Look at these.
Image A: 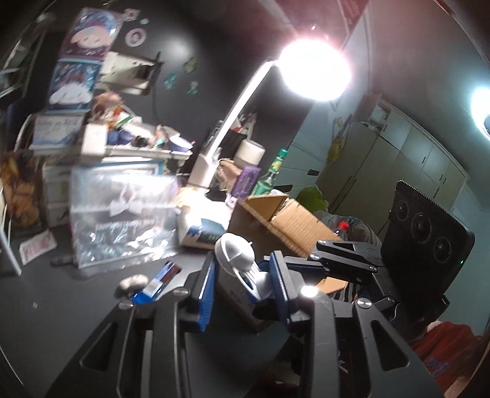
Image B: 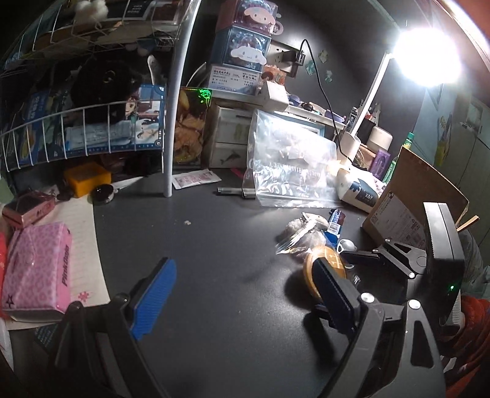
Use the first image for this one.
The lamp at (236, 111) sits 43.2 centimeters from the camera.
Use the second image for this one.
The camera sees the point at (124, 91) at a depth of 16.3 centimeters.
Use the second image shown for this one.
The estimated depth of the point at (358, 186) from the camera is 34.3 centimeters.
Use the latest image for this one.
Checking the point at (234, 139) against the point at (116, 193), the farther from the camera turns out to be the point at (234, 139).
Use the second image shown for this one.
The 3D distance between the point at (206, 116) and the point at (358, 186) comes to 33.3 centimeters.
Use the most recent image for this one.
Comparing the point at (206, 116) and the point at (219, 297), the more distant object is the point at (206, 116).
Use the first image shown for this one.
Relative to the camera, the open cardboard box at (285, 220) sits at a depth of 38.6 centimeters.
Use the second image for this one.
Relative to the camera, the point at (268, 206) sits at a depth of 30.6 centimeters.
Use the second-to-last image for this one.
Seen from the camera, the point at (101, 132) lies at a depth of 21.3 centimeters.
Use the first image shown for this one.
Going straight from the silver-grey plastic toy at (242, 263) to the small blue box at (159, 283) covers 21.0 centimeters.
